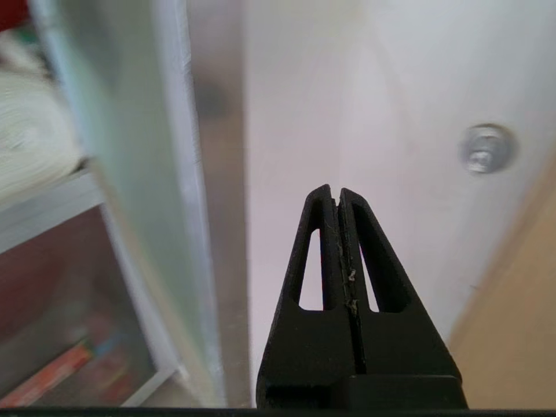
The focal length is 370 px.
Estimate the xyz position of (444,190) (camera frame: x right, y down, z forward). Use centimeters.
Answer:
(18.7, -2.0, 41.0)

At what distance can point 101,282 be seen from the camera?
87.5cm

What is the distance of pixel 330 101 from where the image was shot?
45.4 cm

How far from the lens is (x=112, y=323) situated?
3.134ft

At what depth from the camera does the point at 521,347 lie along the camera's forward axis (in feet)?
0.884

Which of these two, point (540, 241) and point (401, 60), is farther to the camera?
point (401, 60)

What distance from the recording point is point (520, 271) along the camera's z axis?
0.804 ft

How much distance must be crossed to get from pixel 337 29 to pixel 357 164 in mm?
157

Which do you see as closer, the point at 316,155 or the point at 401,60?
the point at 401,60

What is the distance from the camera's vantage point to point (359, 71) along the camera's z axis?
412mm

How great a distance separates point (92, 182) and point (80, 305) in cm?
29.6

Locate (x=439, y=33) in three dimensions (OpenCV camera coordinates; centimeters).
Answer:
(15.2, -16.4, 34.3)

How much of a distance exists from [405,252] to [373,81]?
22.1cm

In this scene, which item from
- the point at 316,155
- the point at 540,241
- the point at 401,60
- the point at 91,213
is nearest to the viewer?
the point at 540,241

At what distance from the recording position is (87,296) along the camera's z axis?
0.859 meters

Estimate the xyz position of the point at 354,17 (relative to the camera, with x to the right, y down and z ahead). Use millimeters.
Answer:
(80, -199, 389)

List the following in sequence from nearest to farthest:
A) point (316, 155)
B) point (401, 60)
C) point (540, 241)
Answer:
1. point (540, 241)
2. point (401, 60)
3. point (316, 155)

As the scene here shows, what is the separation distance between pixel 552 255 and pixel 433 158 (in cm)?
19.5

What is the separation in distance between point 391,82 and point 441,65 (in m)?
0.055

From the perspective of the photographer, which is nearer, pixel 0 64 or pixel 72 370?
pixel 0 64

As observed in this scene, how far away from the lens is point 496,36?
0.314 metres

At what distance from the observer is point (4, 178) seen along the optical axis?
65.0 centimetres

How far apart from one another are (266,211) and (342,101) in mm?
253
